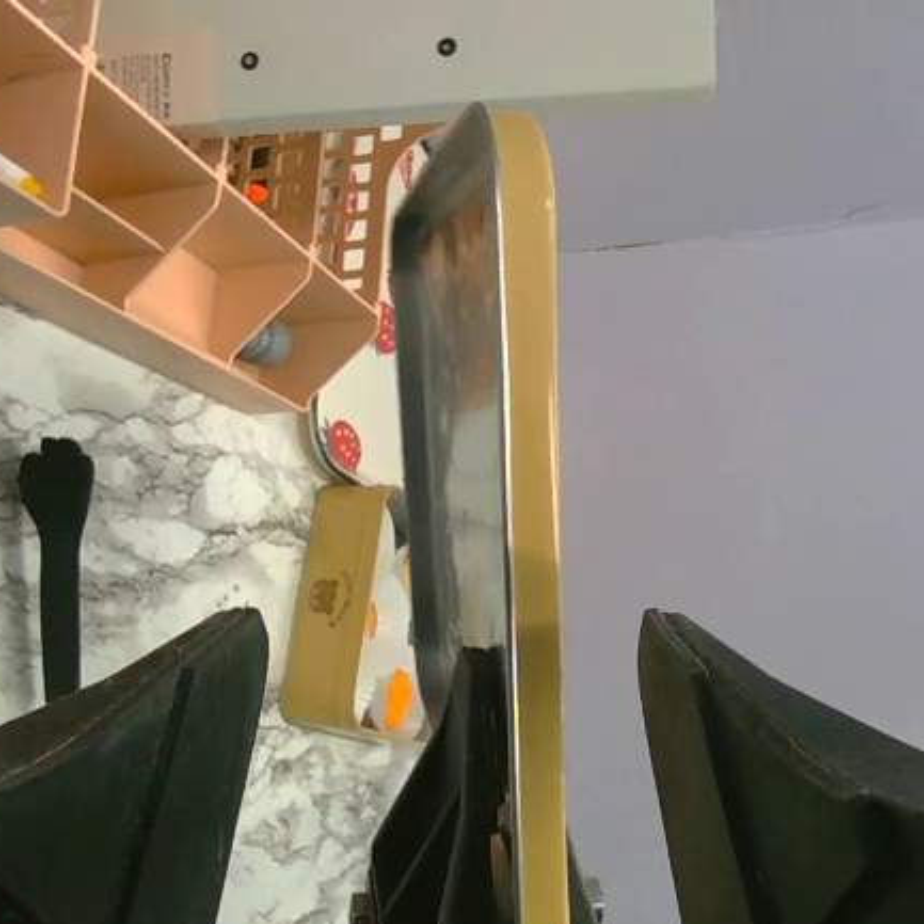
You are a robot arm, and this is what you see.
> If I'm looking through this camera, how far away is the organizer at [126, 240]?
I'd say 37.5 cm.
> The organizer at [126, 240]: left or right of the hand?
Left for the organizer at [126, 240].
